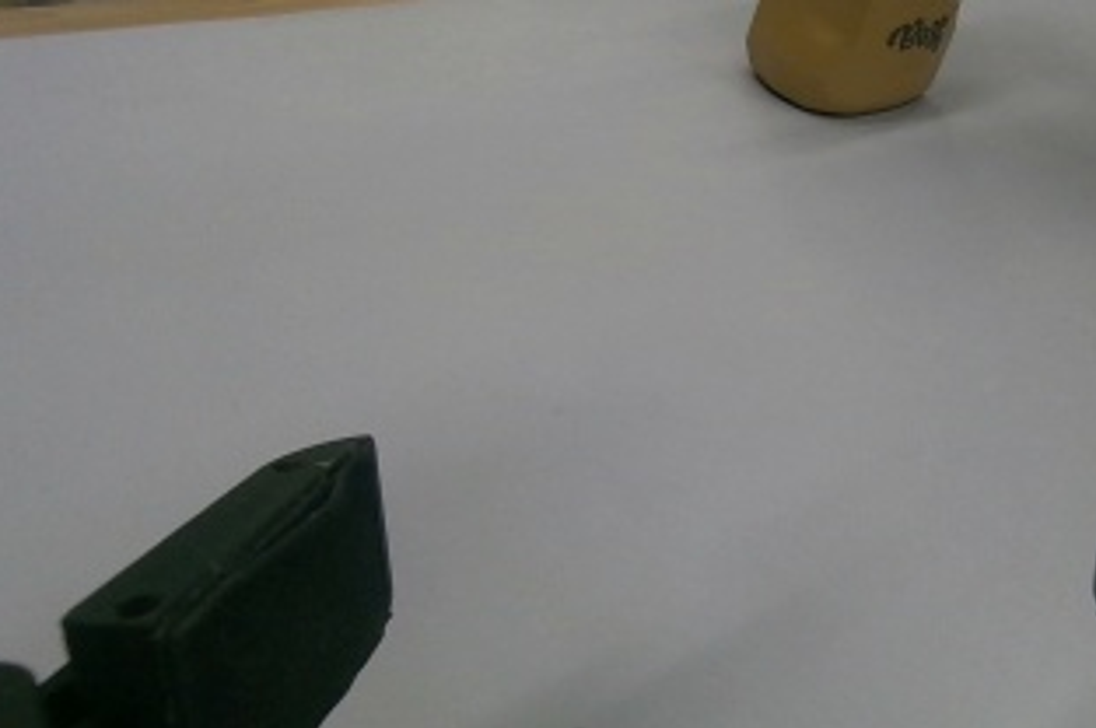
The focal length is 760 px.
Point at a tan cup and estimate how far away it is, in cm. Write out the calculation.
Location: (845, 54)
Opposite edges: (751, 57), (940, 57)
Apparent span = 940 - 751 = 189 px
Physical span ≈ 7.7 cm
Distance = focal length × physical span / apparent span = 760 × 7.7 / 189 = 31.0 cm
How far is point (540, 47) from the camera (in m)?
0.330
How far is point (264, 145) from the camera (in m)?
0.252
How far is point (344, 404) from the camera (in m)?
0.177
